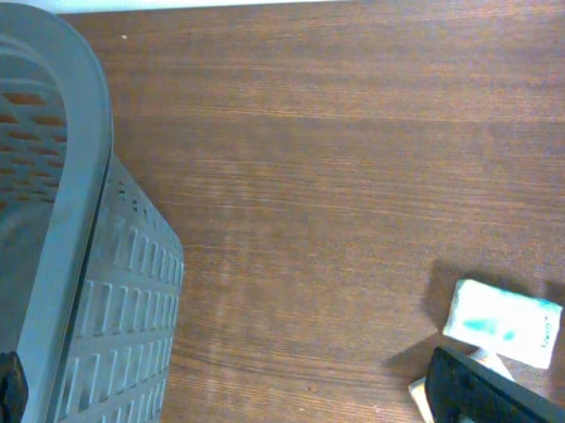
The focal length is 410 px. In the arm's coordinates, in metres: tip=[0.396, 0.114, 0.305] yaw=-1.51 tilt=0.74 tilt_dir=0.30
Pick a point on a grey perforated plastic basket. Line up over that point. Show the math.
Grey perforated plastic basket: pixel (5, 251)
Where the gripper would land: (296, 344)
Error right in the picture ≈ -0.315 m
Error up in the picture ≈ 0.094 m
Picture right, in the arm's axes = (cos(yaw), sin(yaw)) = (cos(-1.51), sin(-1.51)) = (0.061, -0.998)
Picture up, in the arm's axes = (-sin(yaw), cos(yaw)) = (0.998, 0.061)
Move = error right × picture right + error up × picture up = -0.315 × (0.061, -0.998) + 0.094 × (0.998, 0.061) = (0.075, 0.320) m
New position = tip + move = (0.396, 0.114) + (0.075, 0.320) = (0.471, 0.434) m
Distance to move = √(0.075² + 0.320²) = 0.329 m
Already lined up (within 0.02 m)? 0.329 ≥ 0.02, so no
